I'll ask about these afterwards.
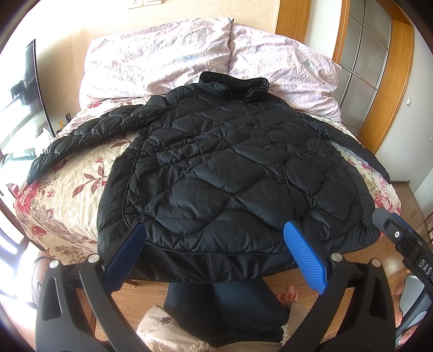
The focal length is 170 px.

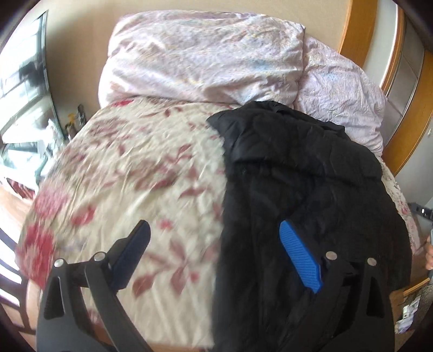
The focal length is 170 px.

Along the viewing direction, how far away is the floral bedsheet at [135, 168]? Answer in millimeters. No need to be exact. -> ~242 mm
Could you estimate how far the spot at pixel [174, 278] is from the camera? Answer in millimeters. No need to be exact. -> ~152 mm
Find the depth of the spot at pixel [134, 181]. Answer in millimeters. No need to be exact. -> ~225 mm
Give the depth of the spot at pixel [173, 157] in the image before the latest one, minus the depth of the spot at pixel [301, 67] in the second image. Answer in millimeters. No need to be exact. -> -118 mm
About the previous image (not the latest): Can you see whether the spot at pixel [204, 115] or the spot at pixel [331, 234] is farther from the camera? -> the spot at pixel [204, 115]
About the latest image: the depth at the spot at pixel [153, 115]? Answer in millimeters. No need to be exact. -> ~355 mm
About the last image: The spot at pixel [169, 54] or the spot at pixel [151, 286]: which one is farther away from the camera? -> the spot at pixel [169, 54]
